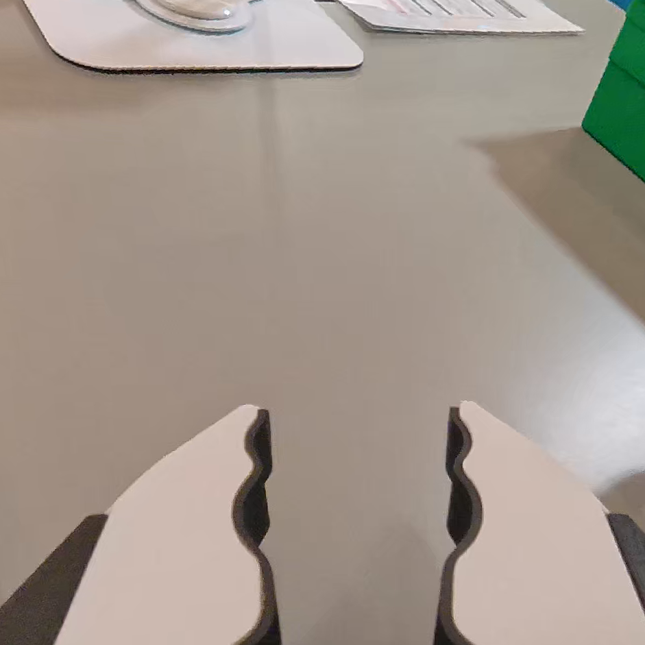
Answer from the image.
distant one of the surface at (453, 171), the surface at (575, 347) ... The surface at (453, 171)
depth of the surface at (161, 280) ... 0.278 meters
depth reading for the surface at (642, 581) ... 0.068 meters
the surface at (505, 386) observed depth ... 0.268 meters
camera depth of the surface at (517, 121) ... 0.483 meters
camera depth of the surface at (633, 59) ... 0.449 meters
